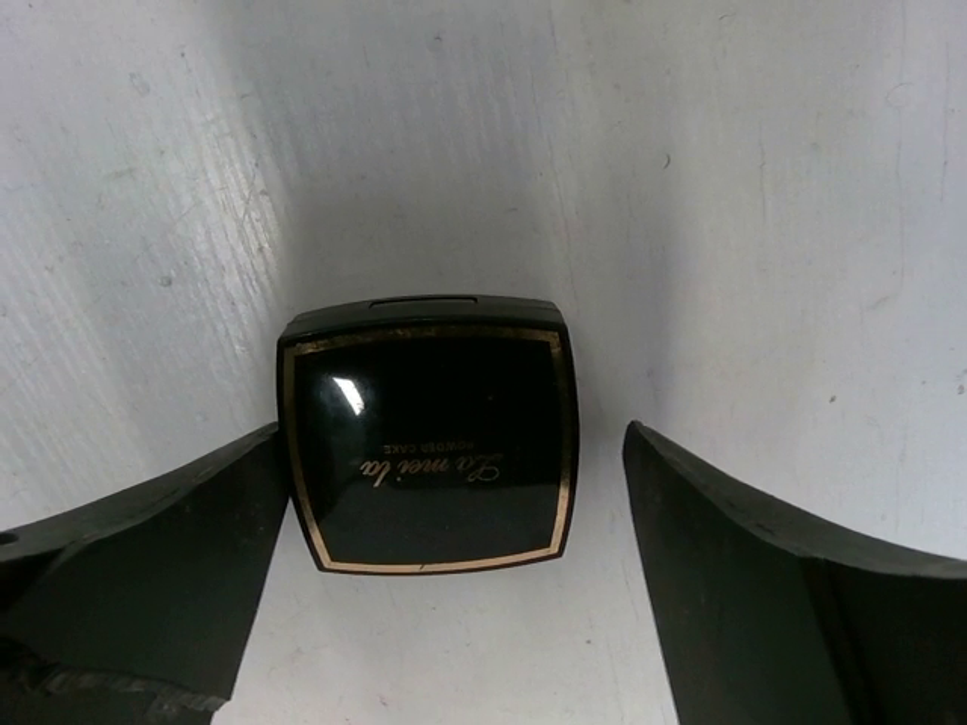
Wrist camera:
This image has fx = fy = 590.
Query: How wide is the black-gold square compact, so I know how far to open the claw? Use centimeters. Tell me briefly.
Result: Roughly 6.4 cm.
Query: Need depth of the black-gold square compact from the camera. Use centimeters. Tell me briefly.
Result: Approximately 12.8 cm.
